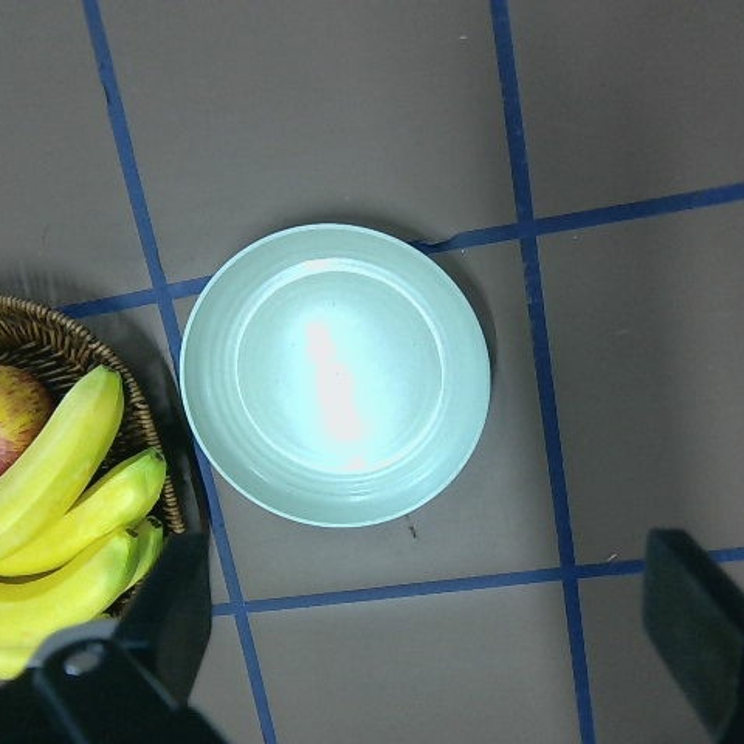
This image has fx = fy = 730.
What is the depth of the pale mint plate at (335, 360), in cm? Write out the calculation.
True span ≈ 19.5 cm
Opposite edges: (180, 375), (489, 375)
Span in the image = 489 − 180 = 309 px
Depth = focal length × true span / span in the image = 730 × 19.5 / 309 = 46.1 cm
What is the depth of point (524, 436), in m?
0.476
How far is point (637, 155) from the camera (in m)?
0.425
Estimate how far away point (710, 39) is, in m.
0.406
